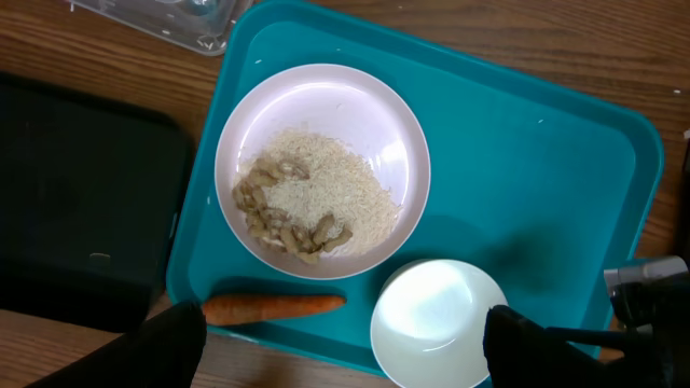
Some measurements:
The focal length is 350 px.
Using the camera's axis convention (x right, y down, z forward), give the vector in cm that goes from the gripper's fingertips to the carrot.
(-9.1, 6.4, 20.5)
